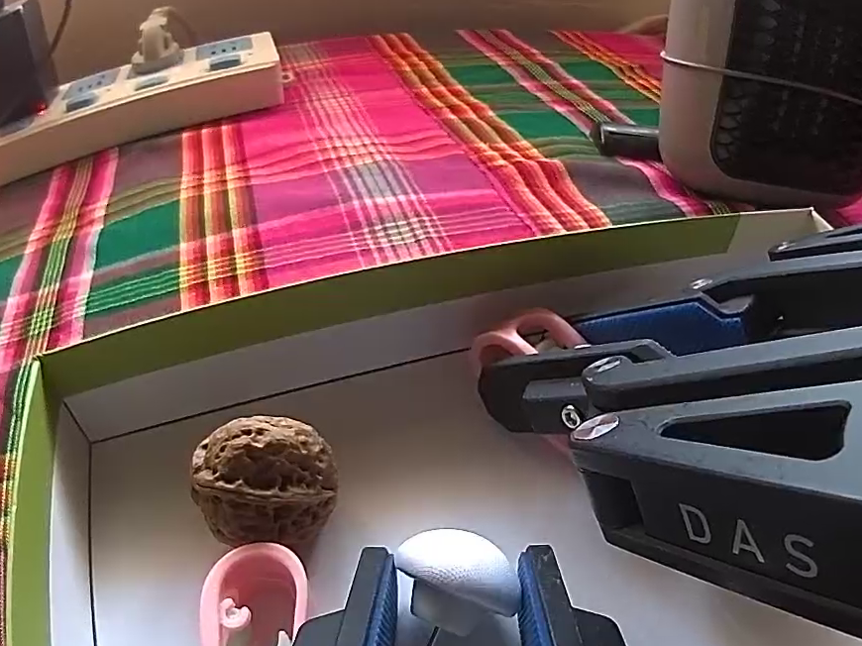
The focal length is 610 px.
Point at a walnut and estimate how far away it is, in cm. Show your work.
Pixel: (264, 477)
Edge pixels: (261, 541), (267, 416)
Size in the image = sqrt((267 - 261)^2 + (541 - 416)^2) = 125 px
Physical size ≈ 2.5 cm
Depth = focal length * physical size / size in the image = 610 * 2.5 / 125 = 12.2 cm
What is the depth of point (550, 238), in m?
0.151
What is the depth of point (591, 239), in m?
0.156
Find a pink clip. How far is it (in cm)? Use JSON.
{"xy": [258, 592], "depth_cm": 11.0}
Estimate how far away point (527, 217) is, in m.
0.221
